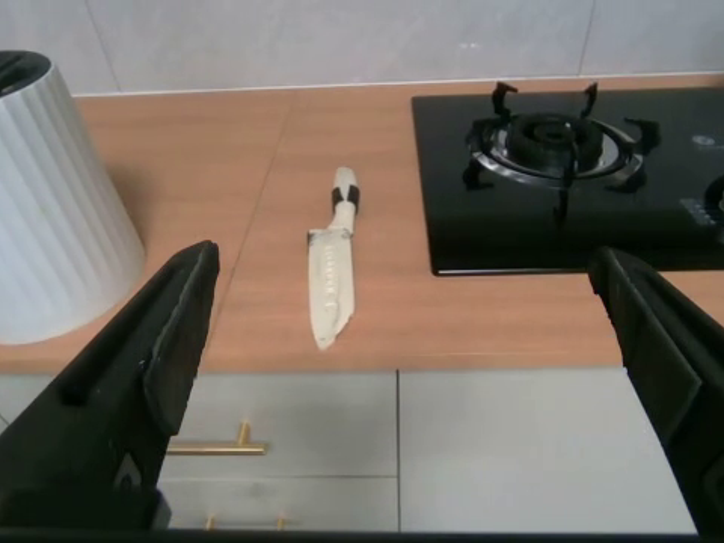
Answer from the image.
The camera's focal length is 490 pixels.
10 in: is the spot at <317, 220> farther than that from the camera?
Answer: yes
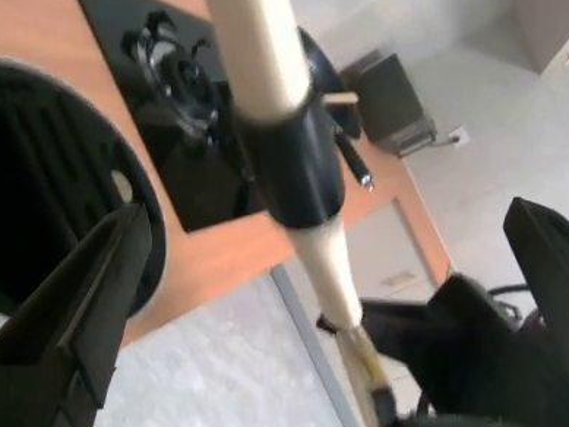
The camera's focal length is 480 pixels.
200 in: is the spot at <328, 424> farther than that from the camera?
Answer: no
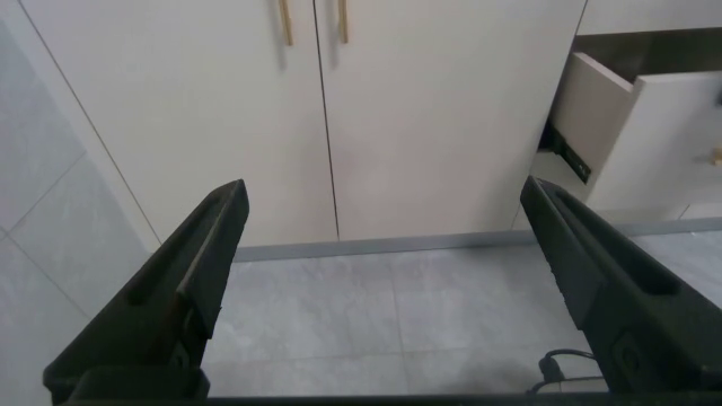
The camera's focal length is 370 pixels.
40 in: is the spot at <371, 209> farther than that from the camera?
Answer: no
